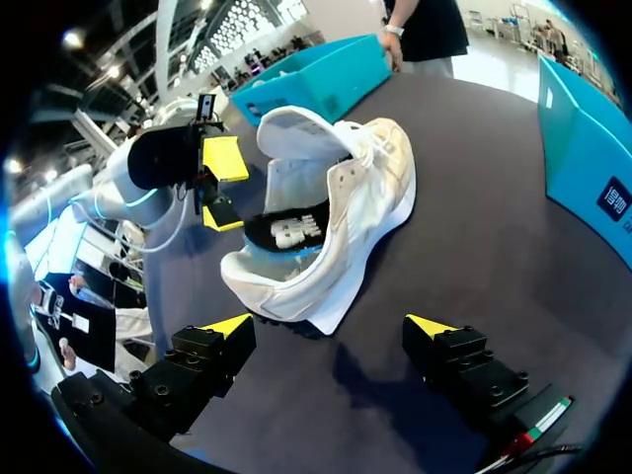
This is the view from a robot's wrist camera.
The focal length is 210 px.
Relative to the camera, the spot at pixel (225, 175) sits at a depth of 4.9 inches.
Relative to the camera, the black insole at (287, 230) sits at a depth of 7.0 inches.
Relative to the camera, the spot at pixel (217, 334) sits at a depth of 3.0 inches.
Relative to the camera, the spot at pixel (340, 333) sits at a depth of 7.9 inches.
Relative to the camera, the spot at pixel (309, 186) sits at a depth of 8.2 inches.
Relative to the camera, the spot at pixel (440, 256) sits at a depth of 7.7 inches.
